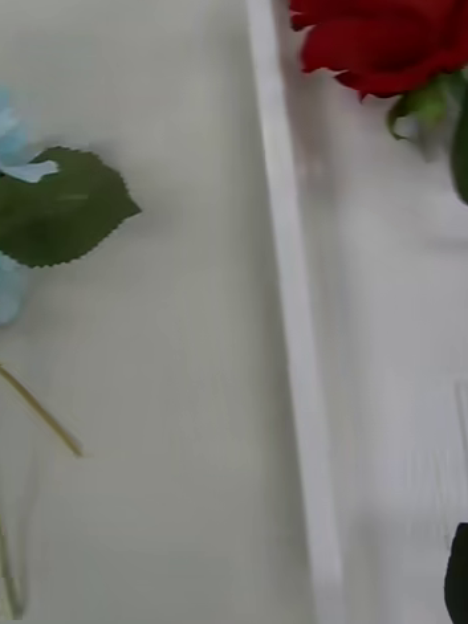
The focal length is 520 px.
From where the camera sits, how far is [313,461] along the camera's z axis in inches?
8.83

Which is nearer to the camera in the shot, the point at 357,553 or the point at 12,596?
the point at 357,553

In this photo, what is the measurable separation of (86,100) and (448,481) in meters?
0.28

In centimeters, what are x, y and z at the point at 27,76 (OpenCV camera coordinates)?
(-13.2, -15.1, 31.6)

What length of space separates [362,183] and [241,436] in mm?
140

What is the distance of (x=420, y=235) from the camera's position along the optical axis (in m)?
0.24

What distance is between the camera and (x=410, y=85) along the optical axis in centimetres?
19.5

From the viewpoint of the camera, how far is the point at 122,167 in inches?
11.59

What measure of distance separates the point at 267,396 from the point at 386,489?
6.9cm

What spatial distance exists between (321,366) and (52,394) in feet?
0.53

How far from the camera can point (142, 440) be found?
290mm

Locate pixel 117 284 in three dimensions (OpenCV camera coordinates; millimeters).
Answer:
(-67, -16, 295)

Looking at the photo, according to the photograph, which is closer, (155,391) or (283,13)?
(283,13)

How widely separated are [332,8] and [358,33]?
0.058 feet

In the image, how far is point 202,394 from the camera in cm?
27.9

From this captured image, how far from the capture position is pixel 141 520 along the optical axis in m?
0.29

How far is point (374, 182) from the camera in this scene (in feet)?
0.81

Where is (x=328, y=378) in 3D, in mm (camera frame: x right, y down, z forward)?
(45, 31, 254)

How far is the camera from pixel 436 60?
0.18 m

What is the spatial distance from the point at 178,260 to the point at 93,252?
0.06m
